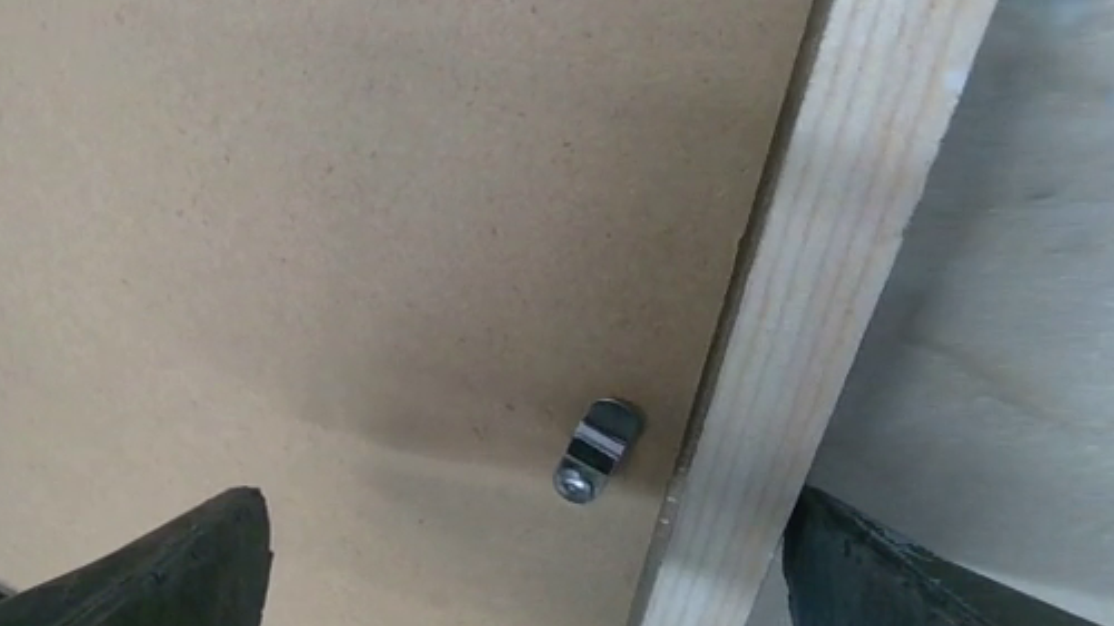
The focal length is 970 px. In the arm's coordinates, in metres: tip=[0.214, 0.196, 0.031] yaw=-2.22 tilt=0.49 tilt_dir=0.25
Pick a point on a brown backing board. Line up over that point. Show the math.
Brown backing board: pixel (172, 139)
Spot straight below the gripper: (545, 478)
Gap right in the image ~ -0.065 m
Gap up in the image ~ 0.047 m
Image right, in the arm's axes = (cos(yaw), sin(yaw)) = (cos(-2.22), sin(-2.22)) = (-0.605, -0.797)
Image up, in the arm's axes = (-sin(yaw), cos(yaw)) = (0.797, -0.605)
Move = gap right * image right + gap up * image up = -0.065 * (-0.605, -0.797) + 0.047 * (0.797, -0.605) = (0.077, 0.023) m
Goal = tip + move = (0.214, 0.196) + (0.077, 0.023) = (0.291, 0.219) m
Distance to move = sqrt(0.077**2 + 0.023**2) = 0.080 m
Lined up before moving (within 0.02 m)? 0.080 >= 0.02, so no
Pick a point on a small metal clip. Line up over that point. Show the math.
Small metal clip: pixel (611, 424)
Spot straight below the gripper: (545, 478)
Gap right in the image ~ 0.010 m
Gap up in the image ~ 0.013 m
Image right, in the arm's axes = (cos(yaw), sin(yaw)) = (cos(-2.22), sin(-2.22)) = (-0.605, -0.797)
Image up, in the arm's axes = (-sin(yaw), cos(yaw)) = (0.797, -0.605)
Move = gap right * image right + gap up * image up = 0.010 * (-0.605, -0.797) + 0.013 * (0.797, -0.605) = (0.004, -0.016) m
Goal = tip + move = (0.214, 0.196) + (0.004, -0.016) = (0.218, 0.180) m
Distance to move = sqrt(0.004**2 + (-0.016)**2) = 0.016 m
Lined up before moving (within 0.02 m)? 0.016 < 0.02, so yes
